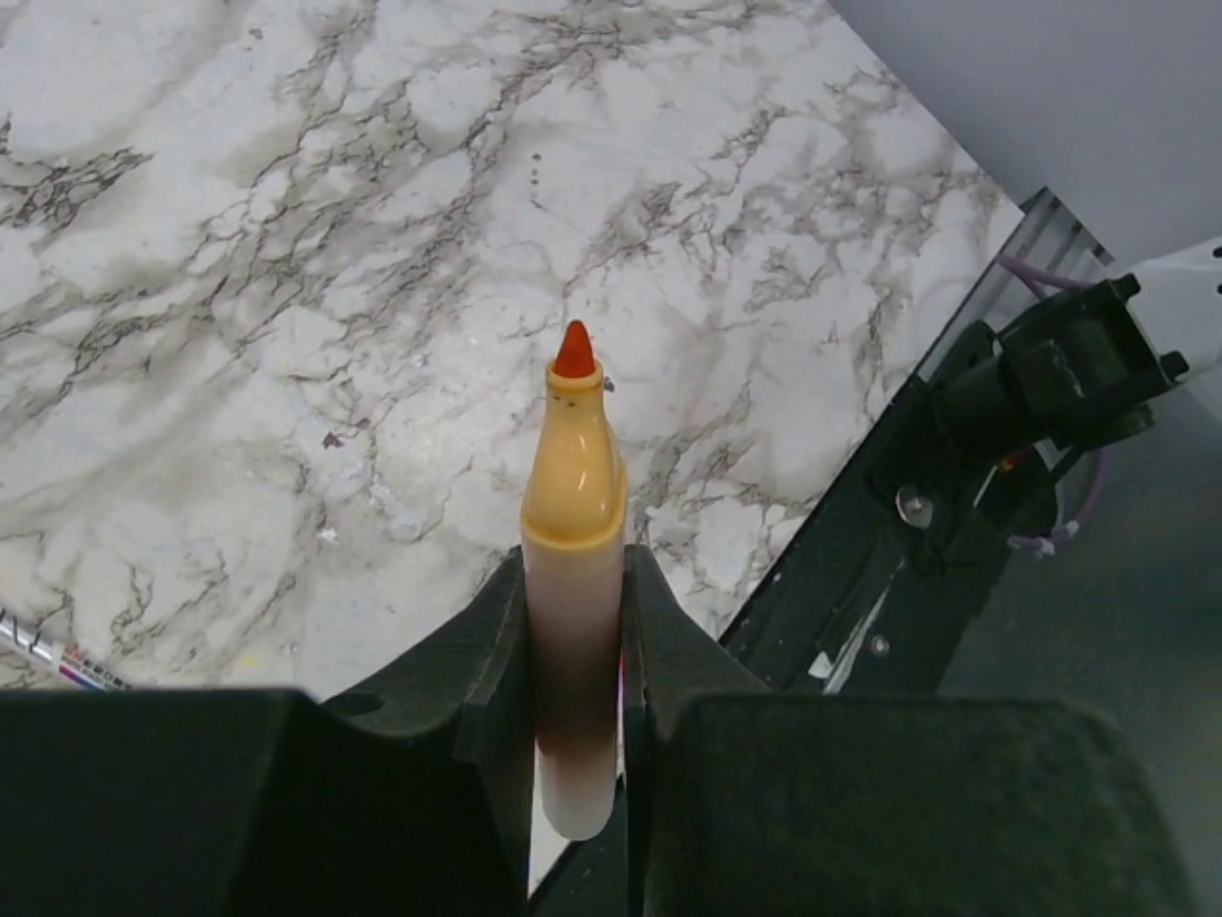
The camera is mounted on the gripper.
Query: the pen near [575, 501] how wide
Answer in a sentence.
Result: To fit around the pen near [575, 501], the fingers should spread 1.4 centimeters.
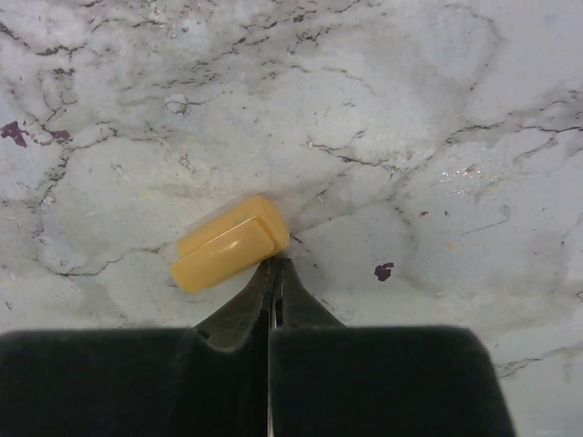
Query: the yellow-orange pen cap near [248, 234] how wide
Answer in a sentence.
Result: To fit around the yellow-orange pen cap near [248, 234], the fingers should spread 2.2 centimeters.
